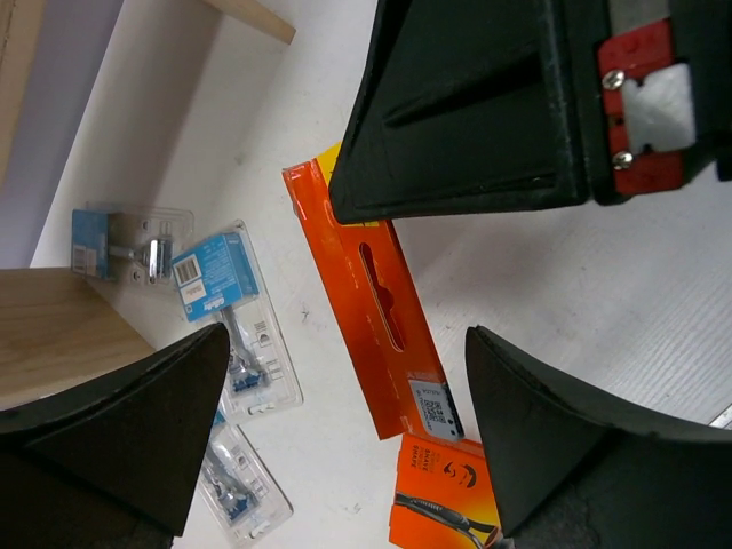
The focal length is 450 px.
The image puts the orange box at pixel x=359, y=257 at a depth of 14 centimeters.
